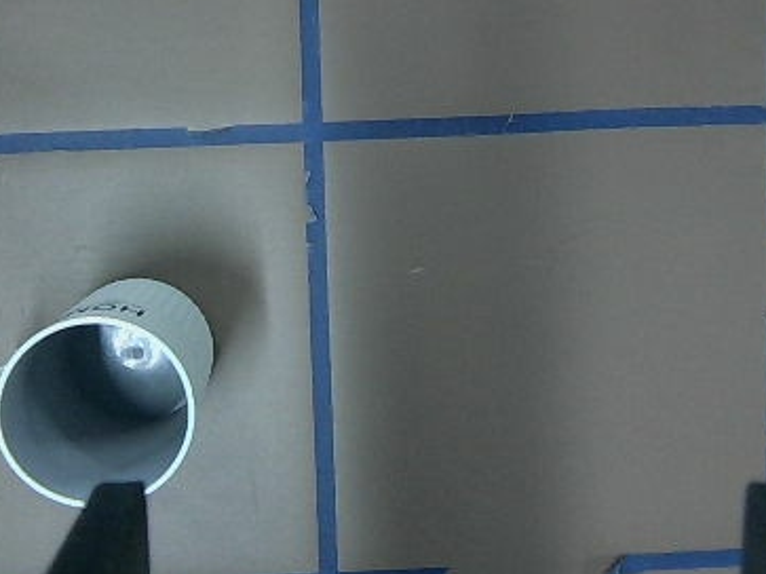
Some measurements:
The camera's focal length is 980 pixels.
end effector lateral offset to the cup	6.0 inches left
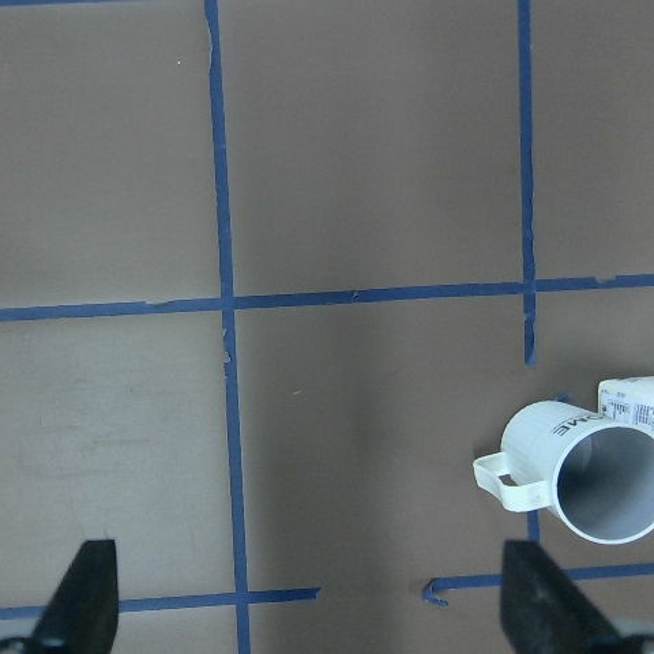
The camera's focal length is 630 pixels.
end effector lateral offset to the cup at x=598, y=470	10.1 inches right
